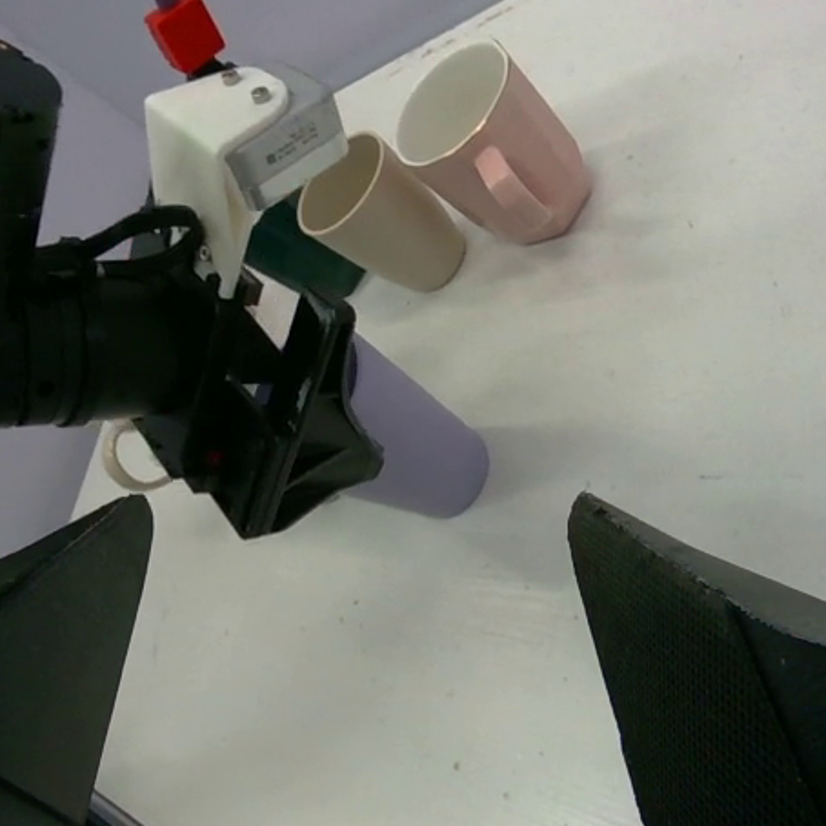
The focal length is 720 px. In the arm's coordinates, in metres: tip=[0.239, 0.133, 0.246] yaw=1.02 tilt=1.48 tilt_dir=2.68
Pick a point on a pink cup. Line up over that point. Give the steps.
Pink cup: pixel (483, 137)
Going straight down, the gripper lands at: (753, 675)
Error right in the image: about -0.025 m
Error up in the image: about 0.260 m
Image right, in the arm's axes = (cos(yaw), sin(yaw)) = (cos(1.02), sin(1.02)) = (0.523, 0.852)
Image up, in the arm's axes = (-sin(yaw), cos(yaw)) = (-0.852, 0.523)
Move = error right * image right + error up * image up = -0.025 * (0.523, 0.852) + 0.260 * (-0.852, 0.523) = (-0.235, 0.115) m
Target = tip + move = (0.239, 0.133) + (-0.235, 0.115) = (0.004, 0.248) m
Distance to move = sqrt((-0.235)^2 + 0.115^2) = 0.262 m
Lined up before the move (within 0.02 m)? 0.262 >= 0.02, so no
